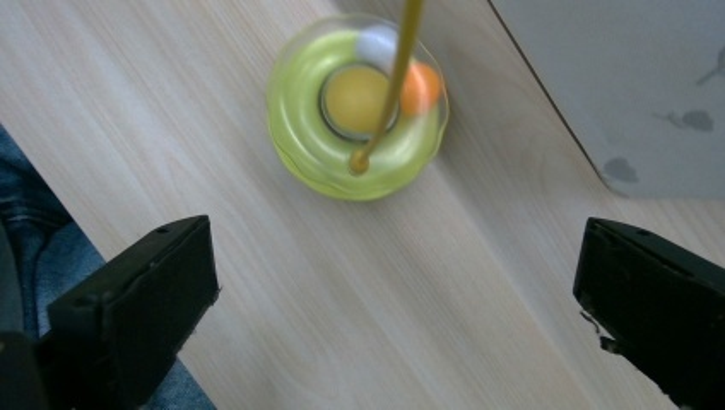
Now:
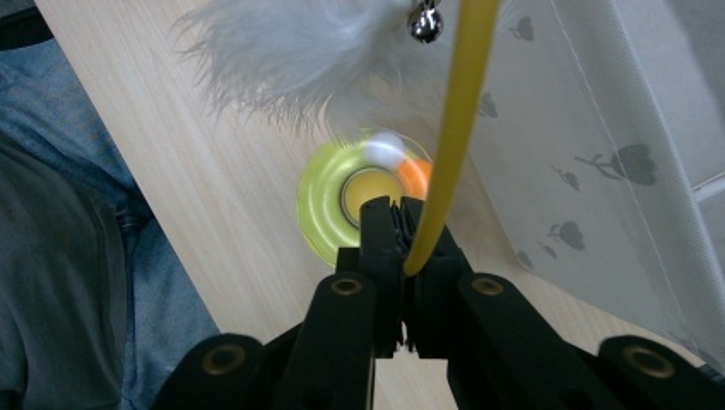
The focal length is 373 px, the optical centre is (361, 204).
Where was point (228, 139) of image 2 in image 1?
[151, 59]
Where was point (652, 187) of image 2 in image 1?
out of view
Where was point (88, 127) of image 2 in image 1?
out of view
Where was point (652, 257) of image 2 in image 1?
out of view
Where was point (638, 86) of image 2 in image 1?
out of view
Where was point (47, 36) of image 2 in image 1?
out of view
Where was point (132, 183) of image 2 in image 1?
[28, 160]
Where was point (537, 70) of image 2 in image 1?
out of view
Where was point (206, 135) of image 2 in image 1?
[117, 58]
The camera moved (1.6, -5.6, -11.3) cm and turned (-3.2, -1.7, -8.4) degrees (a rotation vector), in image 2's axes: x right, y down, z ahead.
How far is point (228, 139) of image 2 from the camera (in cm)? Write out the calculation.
Match in image 1: (151, 59)
Lens distortion: small
Corrected for the turn = (151, 59) rotated by (3.2, 1.7, 8.4) degrees = (185, 8)
Parallax in y = 8 - 139 = -131 px
Pixels from centre = 8 - 204 = -196 px
Depth = (focal length * move down - pixels from centre * move ahead) / parallax = (373 * (-5.6) - (-196) * (-11.3)) / (-131) = (-2088.8 - 2214.8) / (-131) = -4303.6 / (-131) = 32.9 cm
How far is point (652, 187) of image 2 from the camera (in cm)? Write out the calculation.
Match in image 1: out of view, so can't triangulate
Depth by eye ≈ 14.9 cm
